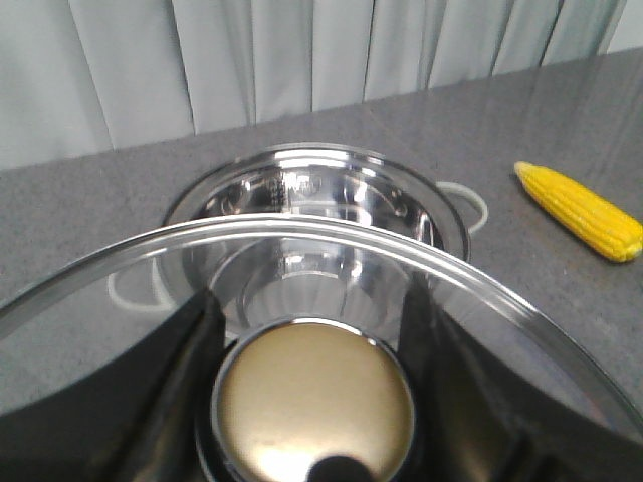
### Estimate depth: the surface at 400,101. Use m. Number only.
0.829

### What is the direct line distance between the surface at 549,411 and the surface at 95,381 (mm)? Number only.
69

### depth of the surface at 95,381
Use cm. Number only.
7.7

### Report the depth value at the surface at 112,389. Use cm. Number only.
7.5

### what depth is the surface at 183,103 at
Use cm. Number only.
69.2

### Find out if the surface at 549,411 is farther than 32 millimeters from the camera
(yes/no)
Yes

